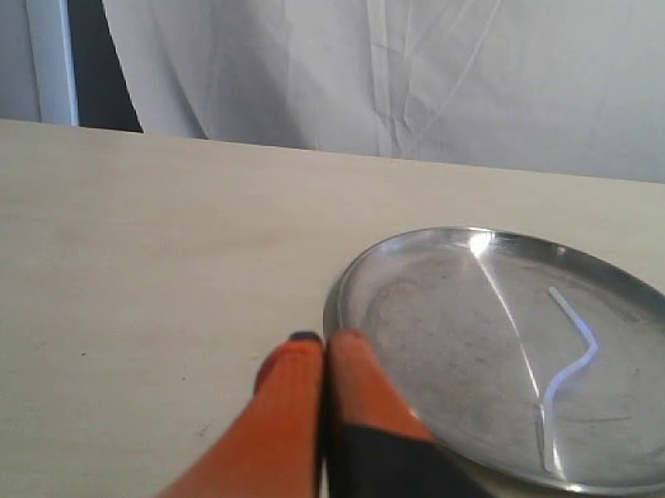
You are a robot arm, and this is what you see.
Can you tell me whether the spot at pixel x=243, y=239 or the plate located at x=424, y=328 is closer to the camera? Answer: the plate located at x=424, y=328
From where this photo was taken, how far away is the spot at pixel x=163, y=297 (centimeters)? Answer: around 43.6cm
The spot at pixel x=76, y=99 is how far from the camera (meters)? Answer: around 1.018m
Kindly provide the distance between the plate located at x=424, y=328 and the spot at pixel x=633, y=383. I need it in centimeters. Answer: around 13.4cm
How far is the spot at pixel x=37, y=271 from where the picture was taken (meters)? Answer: around 0.445m
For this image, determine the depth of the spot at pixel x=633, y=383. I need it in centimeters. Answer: around 41.2cm
